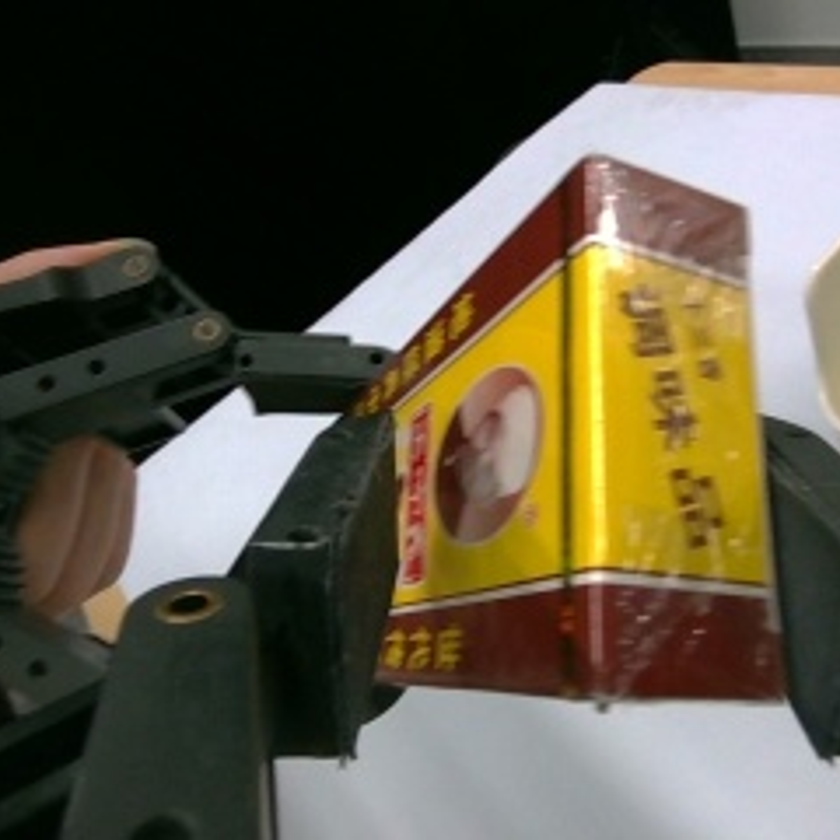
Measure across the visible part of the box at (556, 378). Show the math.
Actual span ≈ 6.2 cm
Edges: (544, 200), (580, 696)
Span in pixels = √((580 − 544)² + (696 − 200)²) = 497 px
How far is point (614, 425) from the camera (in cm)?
8.6
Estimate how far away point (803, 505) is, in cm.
8.2
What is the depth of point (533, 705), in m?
0.28
